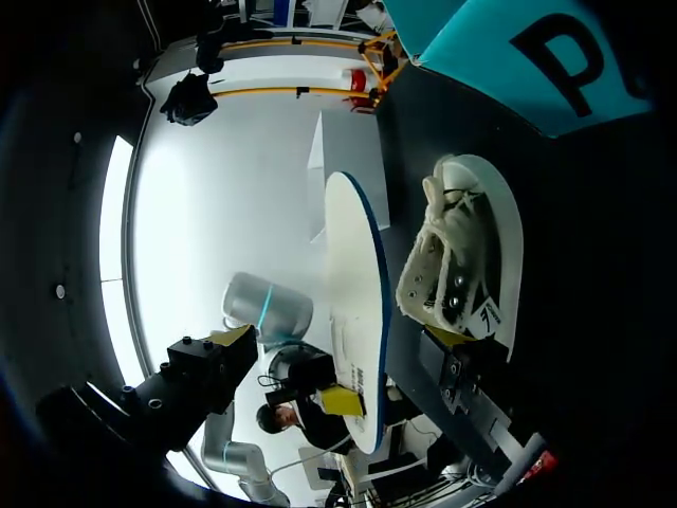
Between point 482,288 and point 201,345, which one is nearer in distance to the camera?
point 201,345

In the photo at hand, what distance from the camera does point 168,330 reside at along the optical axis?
1.408 meters

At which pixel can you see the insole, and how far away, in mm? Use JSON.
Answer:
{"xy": [354, 287], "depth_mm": 149}

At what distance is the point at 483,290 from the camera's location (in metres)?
0.167

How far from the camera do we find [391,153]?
1.428 feet

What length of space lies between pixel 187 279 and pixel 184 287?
0.071 meters

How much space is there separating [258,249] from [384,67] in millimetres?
2016

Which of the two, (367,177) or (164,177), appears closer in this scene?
(367,177)

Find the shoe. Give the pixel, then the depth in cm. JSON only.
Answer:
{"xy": [465, 259], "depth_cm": 17.0}

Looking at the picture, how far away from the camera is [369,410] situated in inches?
5.21

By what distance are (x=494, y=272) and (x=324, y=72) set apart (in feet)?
7.571

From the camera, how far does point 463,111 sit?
0.215m

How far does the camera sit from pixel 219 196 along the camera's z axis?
1.492 m

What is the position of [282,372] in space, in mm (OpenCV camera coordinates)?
(-73, 155, 250)

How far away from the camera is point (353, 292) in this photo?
151mm

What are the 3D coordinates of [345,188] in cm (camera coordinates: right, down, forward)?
(0.4, -4.3, 15.1)

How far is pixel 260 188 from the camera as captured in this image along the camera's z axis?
61.80 inches

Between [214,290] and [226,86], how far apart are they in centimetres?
195.0

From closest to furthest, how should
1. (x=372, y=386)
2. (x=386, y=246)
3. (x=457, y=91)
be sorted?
1. (x=372, y=386)
2. (x=457, y=91)
3. (x=386, y=246)
